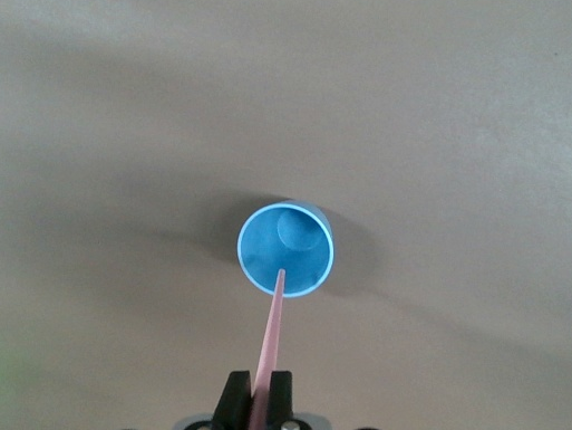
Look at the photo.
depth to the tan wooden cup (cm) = not in the image
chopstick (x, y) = [271, 334]
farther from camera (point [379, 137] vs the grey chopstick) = grey chopstick not visible
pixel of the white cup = no white cup visible
